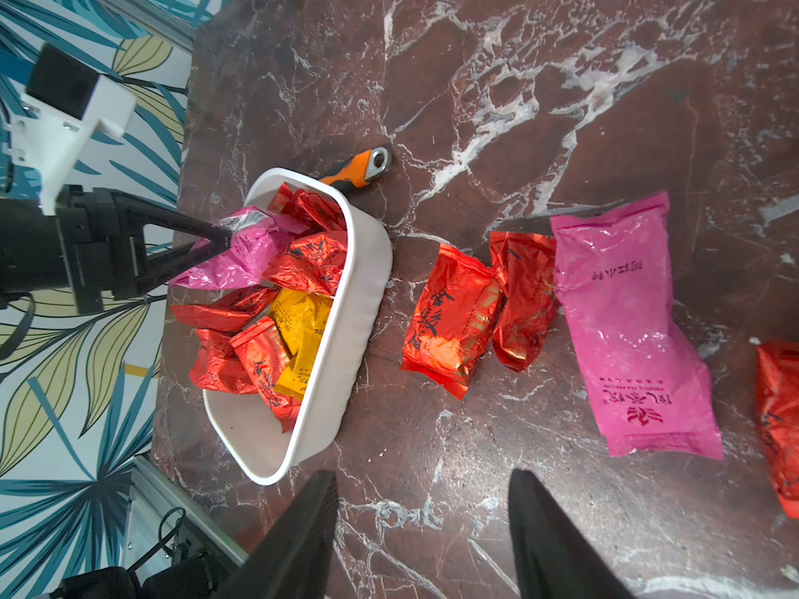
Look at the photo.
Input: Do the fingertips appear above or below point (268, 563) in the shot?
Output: Above.
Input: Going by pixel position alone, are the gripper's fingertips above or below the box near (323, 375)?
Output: Below.
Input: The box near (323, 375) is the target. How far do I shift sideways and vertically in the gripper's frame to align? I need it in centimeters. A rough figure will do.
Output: Left: 8 cm; down: 8 cm.
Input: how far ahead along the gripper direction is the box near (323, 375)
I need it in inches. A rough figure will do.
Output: 6 in.
